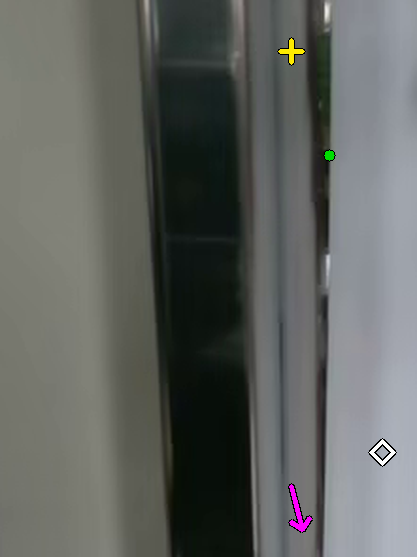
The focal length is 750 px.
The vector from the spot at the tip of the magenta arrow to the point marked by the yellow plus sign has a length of 8 cm.
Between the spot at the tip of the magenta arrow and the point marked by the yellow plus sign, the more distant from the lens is the spot at the tip of the magenta arrow.
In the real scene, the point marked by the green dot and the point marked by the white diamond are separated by 5 cm, point to point.
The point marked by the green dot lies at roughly 12 cm from the camera.
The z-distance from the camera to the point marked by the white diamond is 13 cm.
